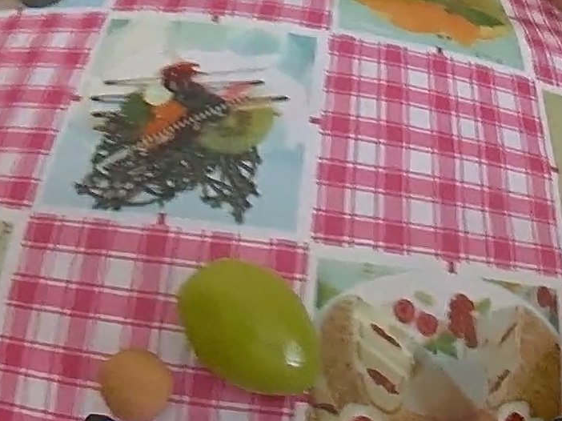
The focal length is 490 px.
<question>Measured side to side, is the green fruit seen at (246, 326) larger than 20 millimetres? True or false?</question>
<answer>true</answer>
